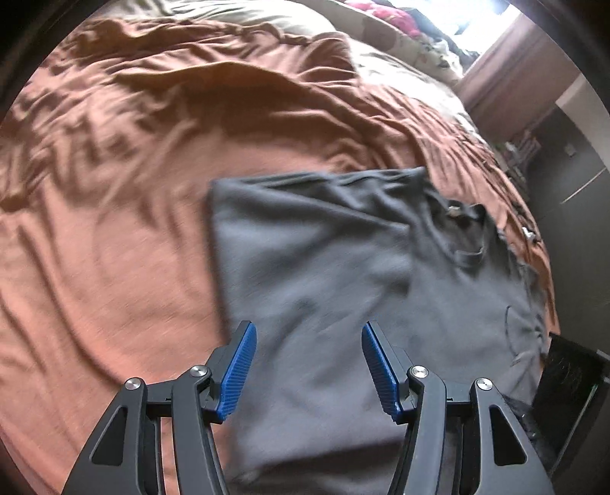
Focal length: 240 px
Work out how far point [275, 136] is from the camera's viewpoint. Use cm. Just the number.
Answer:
21.3
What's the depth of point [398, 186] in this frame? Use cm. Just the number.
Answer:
23.0
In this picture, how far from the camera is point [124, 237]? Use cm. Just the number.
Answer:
14.0
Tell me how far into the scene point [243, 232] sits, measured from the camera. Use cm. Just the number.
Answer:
16.7
